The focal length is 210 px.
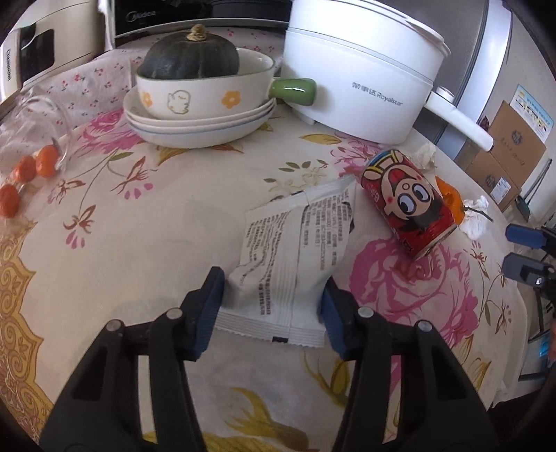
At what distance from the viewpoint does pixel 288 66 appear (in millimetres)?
221

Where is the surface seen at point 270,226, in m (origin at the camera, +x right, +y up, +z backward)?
(0.001, -0.005, -0.128)

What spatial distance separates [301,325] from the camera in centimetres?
10.3

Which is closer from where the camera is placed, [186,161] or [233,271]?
[233,271]

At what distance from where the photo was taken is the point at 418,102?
0.625 feet

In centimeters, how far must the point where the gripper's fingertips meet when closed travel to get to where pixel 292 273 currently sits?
2.8

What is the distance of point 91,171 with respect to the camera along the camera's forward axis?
163mm

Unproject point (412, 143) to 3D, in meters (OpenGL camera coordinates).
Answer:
(0.248, 0.130, -0.291)

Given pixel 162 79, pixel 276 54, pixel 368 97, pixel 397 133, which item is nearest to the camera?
pixel 162 79

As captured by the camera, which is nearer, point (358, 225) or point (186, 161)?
point (358, 225)

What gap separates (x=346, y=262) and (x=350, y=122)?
16.6cm

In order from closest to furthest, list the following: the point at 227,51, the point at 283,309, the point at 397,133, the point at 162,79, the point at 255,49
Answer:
the point at 283,309 → the point at 162,79 → the point at 227,51 → the point at 397,133 → the point at 255,49

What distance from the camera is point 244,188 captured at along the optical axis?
0.557 feet

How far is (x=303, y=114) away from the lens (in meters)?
0.25

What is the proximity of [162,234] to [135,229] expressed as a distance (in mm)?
23

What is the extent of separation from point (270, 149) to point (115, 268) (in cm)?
17.3

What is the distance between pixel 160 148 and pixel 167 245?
116mm

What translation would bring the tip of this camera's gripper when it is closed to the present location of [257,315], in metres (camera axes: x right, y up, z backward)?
(-0.006, -0.017, 0.024)

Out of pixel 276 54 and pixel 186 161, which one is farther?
pixel 276 54

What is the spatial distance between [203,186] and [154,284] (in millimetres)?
87

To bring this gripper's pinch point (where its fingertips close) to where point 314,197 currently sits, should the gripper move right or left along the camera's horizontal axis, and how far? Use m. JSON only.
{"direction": "right", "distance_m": 0.027}

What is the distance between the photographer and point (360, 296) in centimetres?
12.6

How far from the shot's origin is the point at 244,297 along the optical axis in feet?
0.35

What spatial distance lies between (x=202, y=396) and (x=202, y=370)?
1.6 centimetres

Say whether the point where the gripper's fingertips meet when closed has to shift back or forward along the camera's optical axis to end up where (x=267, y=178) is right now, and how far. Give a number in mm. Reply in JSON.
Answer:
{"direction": "forward", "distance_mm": 50}

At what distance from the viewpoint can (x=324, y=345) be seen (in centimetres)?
10.6

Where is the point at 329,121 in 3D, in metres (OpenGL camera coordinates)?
(0.072, 0.114, -0.226)
